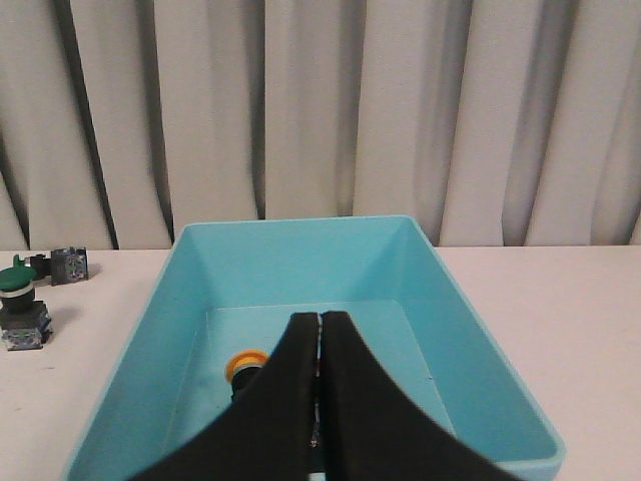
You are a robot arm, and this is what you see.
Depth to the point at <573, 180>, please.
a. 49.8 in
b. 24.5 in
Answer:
b
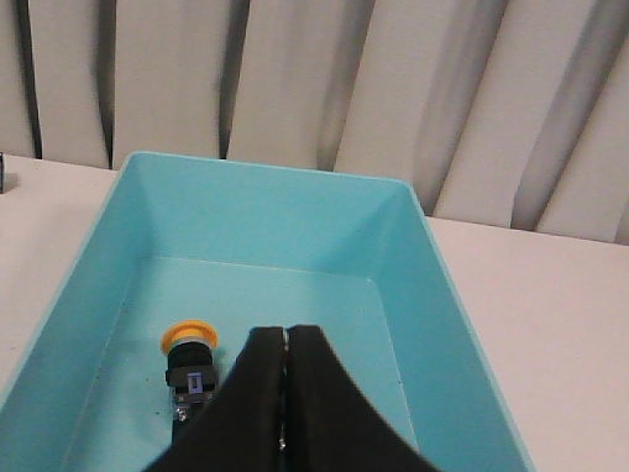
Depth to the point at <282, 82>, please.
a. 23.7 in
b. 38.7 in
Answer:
a
